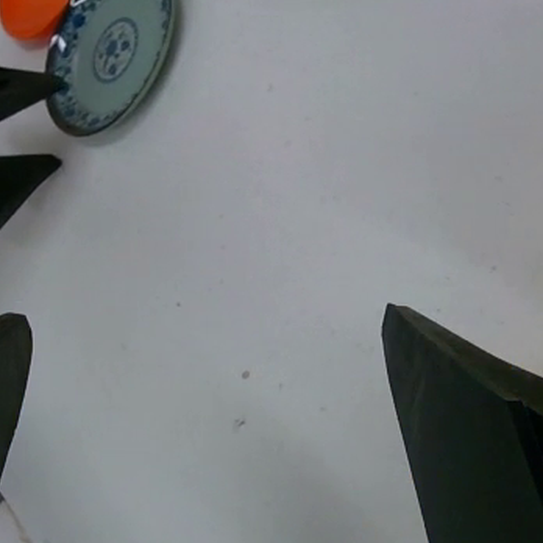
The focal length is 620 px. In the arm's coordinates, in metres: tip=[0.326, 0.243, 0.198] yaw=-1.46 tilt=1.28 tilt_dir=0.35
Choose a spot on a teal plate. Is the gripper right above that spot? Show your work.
Teal plate: pixel (113, 42)
Going straight down, the gripper lands at: (458, 379)
Offset right in the image ≈ -0.230 m
Offset up in the image ≈ 0.279 m
Image right, in the arm's axes = (cos(yaw), sin(yaw)) = (cos(-1.46), sin(-1.46)) = (0.111, -0.994)
Image up, in the arm's axes = (-sin(yaw), cos(yaw)) = (0.994, 0.111)
Move = offset right × image right + offset up × image up = -0.230 × (0.111, -0.994) + 0.279 × (0.994, 0.111) = (0.252, 0.260) m
New position = tip + move = (0.326, 0.243) + (0.252, 0.260) = (0.578, 0.503) m
Distance to move = √(0.252² + 0.260²) = 0.362 m
Lined up (within 0.02 m)? 0.362 ≥ 0.02, so no
